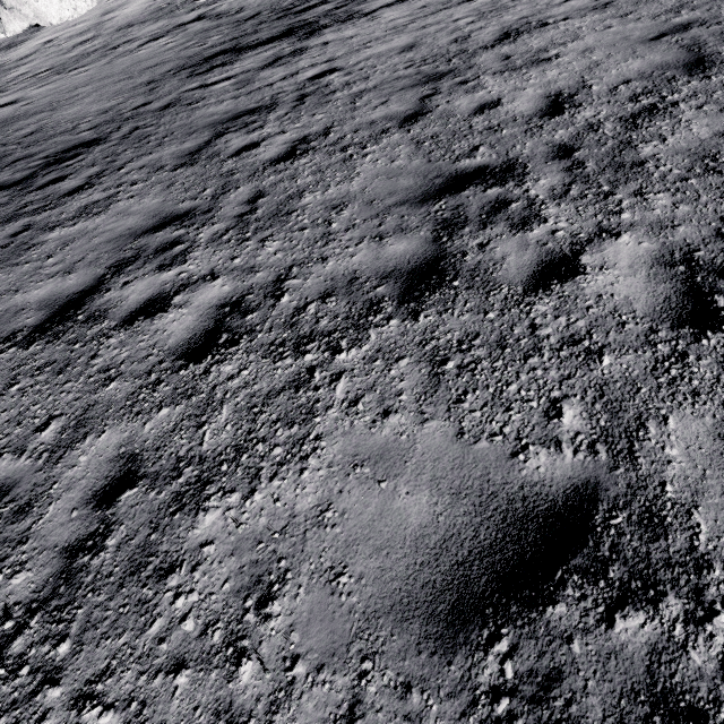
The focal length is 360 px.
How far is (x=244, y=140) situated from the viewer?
676 centimetres

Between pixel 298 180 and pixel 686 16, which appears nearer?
pixel 298 180

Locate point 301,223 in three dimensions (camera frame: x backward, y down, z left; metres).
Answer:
(-4.55, -1.74, 0.76)

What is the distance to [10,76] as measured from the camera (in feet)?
50.1

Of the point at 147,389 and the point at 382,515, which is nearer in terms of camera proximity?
the point at 382,515

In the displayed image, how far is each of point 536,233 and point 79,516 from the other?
4.55m

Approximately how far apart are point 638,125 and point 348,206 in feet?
12.5

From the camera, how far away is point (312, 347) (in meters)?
3.19

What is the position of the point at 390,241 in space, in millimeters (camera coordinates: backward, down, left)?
(-3984, -1326, -318)

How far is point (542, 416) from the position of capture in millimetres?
2430

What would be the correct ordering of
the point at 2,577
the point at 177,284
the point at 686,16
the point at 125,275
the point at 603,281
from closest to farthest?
the point at 2,577
the point at 603,281
the point at 177,284
the point at 125,275
the point at 686,16

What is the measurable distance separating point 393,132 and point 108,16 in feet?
74.3

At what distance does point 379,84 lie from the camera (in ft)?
24.2

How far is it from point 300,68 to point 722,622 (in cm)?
1189

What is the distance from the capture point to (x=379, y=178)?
16.3 feet

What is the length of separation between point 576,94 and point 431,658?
23.7 ft

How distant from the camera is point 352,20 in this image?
1134cm

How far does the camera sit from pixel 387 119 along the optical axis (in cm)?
620

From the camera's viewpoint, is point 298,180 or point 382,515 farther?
point 298,180

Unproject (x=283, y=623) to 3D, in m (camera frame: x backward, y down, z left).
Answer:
(-1.96, 1.42, 0.43)

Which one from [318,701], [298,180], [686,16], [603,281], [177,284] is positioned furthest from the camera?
[686,16]

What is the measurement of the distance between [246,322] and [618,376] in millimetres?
3132

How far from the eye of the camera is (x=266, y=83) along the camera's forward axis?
8930mm
